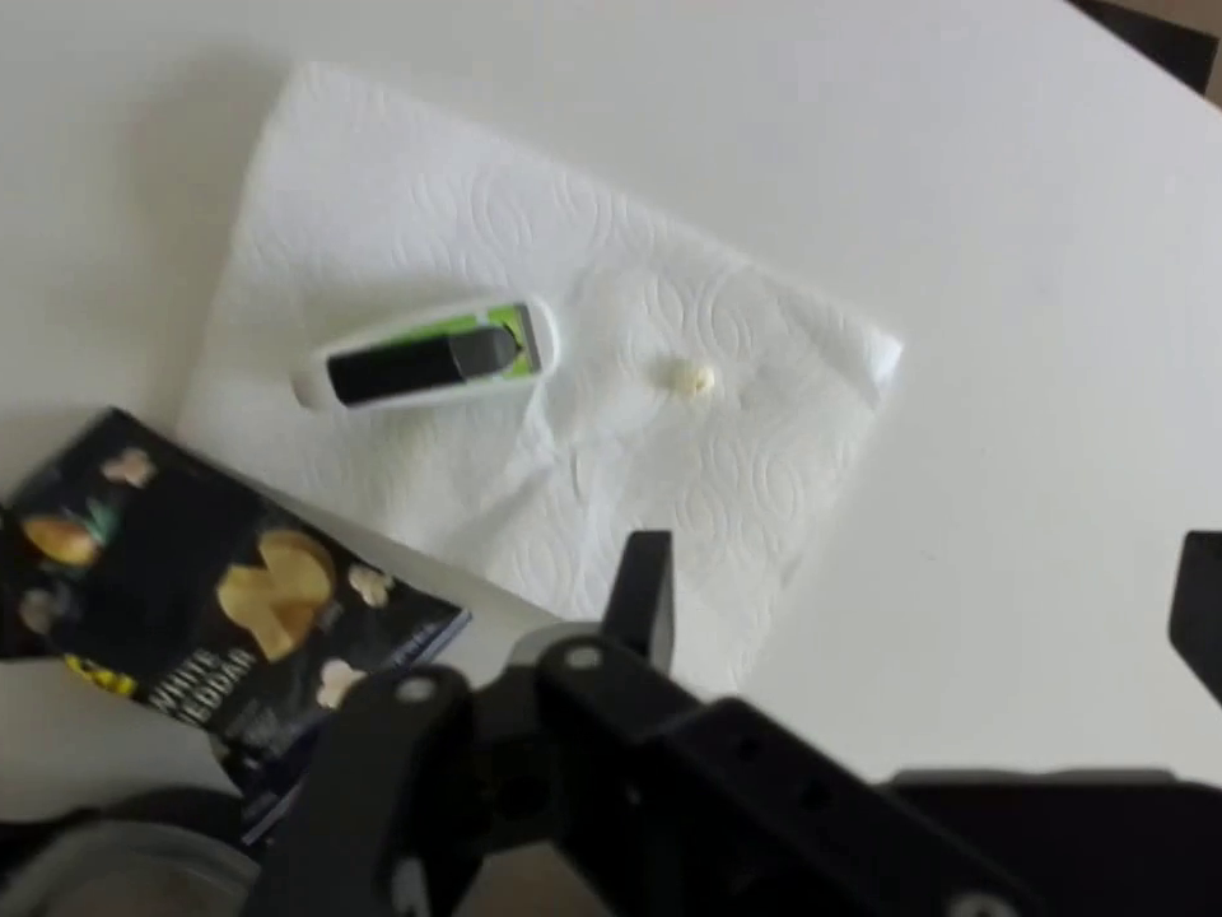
Estimate how far from the lens the paper located at [406, 212] is. Answer in centimeters. A rough figure will do. Digits only. 40
Whats the length of the paper located at [406, 212]
Answer in centimeters. A rough figure will do. Digits only. 28
Before I do anything, I need to know how wide the paper located at [406, 212] is. Answer in centimeters. A rough figure will do. Digits only. 18
